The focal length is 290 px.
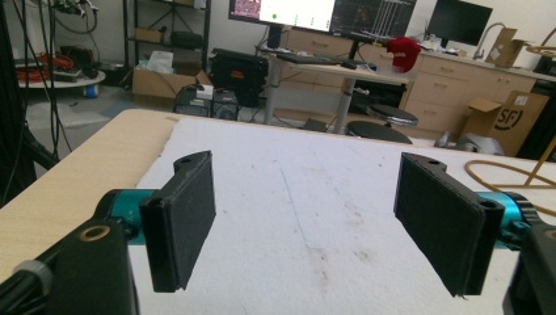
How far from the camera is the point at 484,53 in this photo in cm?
315.4

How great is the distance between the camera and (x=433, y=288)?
0.201 meters

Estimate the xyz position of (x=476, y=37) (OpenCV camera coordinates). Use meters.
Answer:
(2.150, -1.302, 3.059)

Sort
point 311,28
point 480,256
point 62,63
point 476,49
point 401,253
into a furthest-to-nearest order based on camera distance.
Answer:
point 476,49, point 62,63, point 311,28, point 401,253, point 480,256

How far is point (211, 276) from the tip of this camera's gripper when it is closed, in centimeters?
10.6

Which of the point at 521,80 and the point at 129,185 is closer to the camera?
the point at 129,185

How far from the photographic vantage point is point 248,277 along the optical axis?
0.597ft

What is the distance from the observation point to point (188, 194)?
8.0 cm

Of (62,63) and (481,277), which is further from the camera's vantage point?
(62,63)

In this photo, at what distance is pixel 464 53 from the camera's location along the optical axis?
9.996 ft

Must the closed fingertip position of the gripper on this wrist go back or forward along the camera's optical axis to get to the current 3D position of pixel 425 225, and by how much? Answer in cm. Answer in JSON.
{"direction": "back", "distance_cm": 2.4}

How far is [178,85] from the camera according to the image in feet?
7.774

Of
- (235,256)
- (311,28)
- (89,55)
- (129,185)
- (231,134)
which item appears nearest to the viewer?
(235,256)

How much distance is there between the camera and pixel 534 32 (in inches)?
121.13

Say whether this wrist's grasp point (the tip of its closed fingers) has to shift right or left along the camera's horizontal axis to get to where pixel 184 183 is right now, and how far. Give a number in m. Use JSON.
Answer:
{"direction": "left", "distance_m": 0.036}

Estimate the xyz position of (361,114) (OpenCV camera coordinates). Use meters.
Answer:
(0.764, -0.393, 2.622)

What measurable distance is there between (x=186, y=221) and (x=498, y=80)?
3.693m

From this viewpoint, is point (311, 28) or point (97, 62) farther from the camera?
point (97, 62)

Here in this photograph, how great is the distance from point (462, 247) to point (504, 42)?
3678mm

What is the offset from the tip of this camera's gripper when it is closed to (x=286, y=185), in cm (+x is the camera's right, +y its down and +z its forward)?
(-0.1, 2.2, 18.2)

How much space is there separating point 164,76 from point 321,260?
7.994 ft

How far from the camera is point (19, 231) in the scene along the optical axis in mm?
206

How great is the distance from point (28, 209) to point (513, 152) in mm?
3626

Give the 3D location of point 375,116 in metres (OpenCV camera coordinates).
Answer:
(0.608, -0.259, 1.778)

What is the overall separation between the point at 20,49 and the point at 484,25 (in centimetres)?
425.1

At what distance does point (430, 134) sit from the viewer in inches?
120.41

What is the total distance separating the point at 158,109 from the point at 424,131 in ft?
8.681
